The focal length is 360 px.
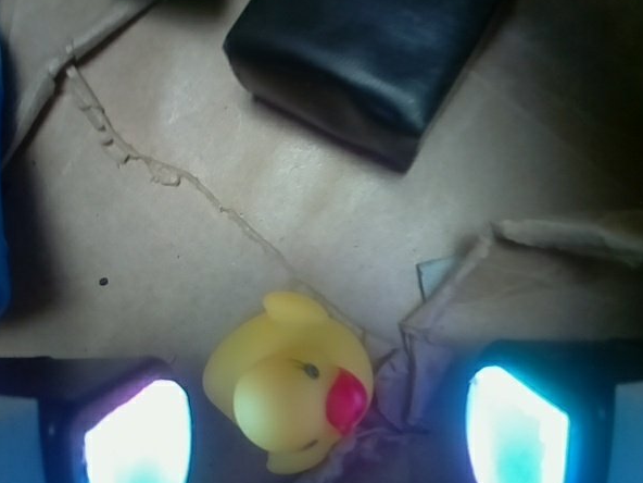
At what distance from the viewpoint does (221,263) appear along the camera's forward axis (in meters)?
0.09

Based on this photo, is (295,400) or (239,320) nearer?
(295,400)

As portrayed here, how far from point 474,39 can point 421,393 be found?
7.3 cm

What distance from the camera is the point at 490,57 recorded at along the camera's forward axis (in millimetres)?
87

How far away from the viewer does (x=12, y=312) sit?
88mm

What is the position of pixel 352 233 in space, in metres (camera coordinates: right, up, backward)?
(0.007, 0.002, -0.087)

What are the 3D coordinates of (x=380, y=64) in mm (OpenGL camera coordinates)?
(10, 31, -63)

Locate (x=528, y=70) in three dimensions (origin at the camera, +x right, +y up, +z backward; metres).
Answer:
(0.051, 0.042, -0.086)

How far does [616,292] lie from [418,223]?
0.05 metres

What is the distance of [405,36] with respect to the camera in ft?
0.21

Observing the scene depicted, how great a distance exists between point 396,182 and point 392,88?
0.03m

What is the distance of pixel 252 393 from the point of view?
0.06 m

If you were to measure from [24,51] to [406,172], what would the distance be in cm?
11.0

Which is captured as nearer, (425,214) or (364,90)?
(364,90)

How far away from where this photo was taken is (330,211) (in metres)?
0.09

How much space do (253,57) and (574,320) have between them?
0.296 feet

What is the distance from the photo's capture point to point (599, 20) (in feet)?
0.27

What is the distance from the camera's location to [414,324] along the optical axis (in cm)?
8.1

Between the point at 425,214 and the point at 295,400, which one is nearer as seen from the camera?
the point at 295,400

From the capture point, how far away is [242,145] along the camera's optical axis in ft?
0.29

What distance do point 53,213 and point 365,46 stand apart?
8.6cm
